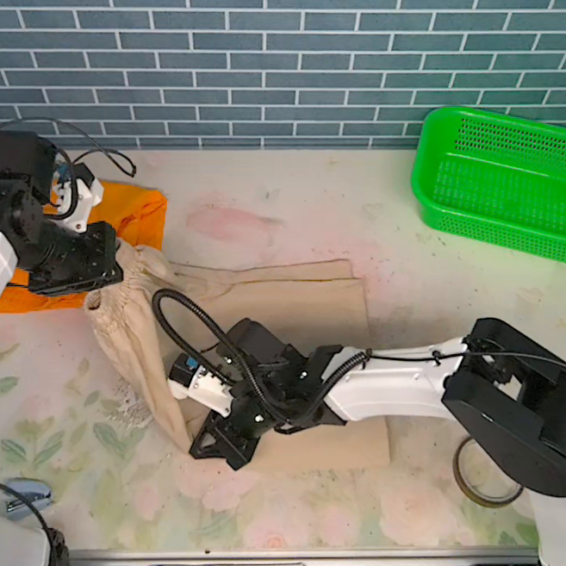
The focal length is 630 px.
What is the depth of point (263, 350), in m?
0.736
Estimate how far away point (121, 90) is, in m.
1.184
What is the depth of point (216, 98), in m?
1.199
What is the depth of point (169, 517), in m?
0.818
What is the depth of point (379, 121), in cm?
123.6
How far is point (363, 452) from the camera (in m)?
0.853
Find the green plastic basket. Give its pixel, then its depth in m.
(549, 192), 1.180 m
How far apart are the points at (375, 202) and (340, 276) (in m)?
0.185
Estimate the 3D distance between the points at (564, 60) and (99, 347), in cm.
93.0
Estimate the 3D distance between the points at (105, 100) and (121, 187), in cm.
17.5
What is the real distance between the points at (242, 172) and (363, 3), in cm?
38.6
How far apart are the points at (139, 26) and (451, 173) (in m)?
0.635
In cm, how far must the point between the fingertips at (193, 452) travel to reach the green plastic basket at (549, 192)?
79.2
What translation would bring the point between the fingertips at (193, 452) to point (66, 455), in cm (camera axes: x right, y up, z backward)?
-17.5, -0.9, -1.4
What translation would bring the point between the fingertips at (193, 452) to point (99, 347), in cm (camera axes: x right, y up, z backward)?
-10.2, 16.3, 9.6
